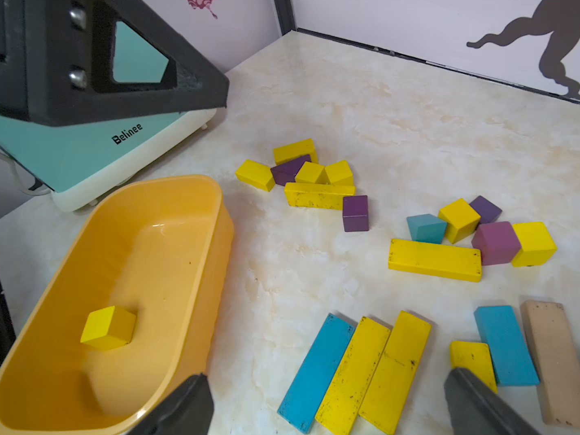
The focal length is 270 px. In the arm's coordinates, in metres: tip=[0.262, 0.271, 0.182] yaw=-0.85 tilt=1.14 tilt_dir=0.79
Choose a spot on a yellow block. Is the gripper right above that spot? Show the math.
Yellow block: pixel (343, 400)
Spot straight below the gripper: (358, 433)
Offset right in the picture ≈ -0.010 m
Offset up in the picture ≈ 0.020 m
Picture right, in the arm's axes = (cos(yaw), sin(yaw)) = (cos(-0.85), sin(-0.85)) = (0.660, -0.751)
Picture up, in the arm's axes = (-sin(yaw), cos(yaw)) = (0.751, 0.660)
Move = offset right × picture right + offset up × picture up = -0.010 × (0.660, -0.751) + 0.020 × (0.751, 0.660) = (0.008, 0.021) m
New position = tip + move = (0.262, 0.271) + (0.008, 0.021) = (0.270, 0.292) m
Distance to move = √(0.008² + 0.021²) = 0.022 m
Lined up (within 0.02 m)? 0.022 ≥ 0.02, so no
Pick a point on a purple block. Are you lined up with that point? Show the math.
Purple block: pixel (494, 239)
Spot straight below the gripper: (358, 433)
Offset right in the picture ≈ 0.144 m
Offset up in the picture ≈ 0.145 m
Picture right, in the arm's axes = (cos(yaw), sin(yaw)) = (cos(-0.85), sin(-0.85)) = (0.660, -0.751)
Picture up, in the arm's axes = (-sin(yaw), cos(yaw)) = (0.751, 0.660)
Move = offset right × picture right + offset up × picture up = 0.144 × (0.660, -0.751) + 0.145 × (0.751, 0.660) = (0.204, -0.012) m
New position = tip + move = (0.262, 0.271) + (0.204, -0.012) = (0.466, 0.259) m
Distance to move = √(0.204² + (-0.012)²) = 0.204 m
Lined up (within 0.02 m)? 0.204 ≥ 0.02, so no
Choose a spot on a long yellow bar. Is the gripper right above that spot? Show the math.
Long yellow bar: pixel (445, 261)
Spot straight below the gripper: (358, 433)
Offset right in the picture ≈ 0.099 m
Offset up in the picture ≈ 0.134 m
Picture right, in the arm's axes = (cos(yaw), sin(yaw)) = (cos(-0.85), sin(-0.85)) = (0.660, -0.751)
Picture up, in the arm's axes = (-sin(yaw), cos(yaw)) = (0.751, 0.660)
Move = offset right × picture right + offset up × picture up = 0.099 × (0.660, -0.751) + 0.134 × (0.751, 0.660) = (0.166, 0.014) m
New position = tip + move = (0.262, 0.271) + (0.166, 0.014) = (0.428, 0.285) m
Distance to move = √(0.166² + 0.014²) = 0.167 m
Lined up (within 0.02 m)? 0.167 ≥ 0.02, so no
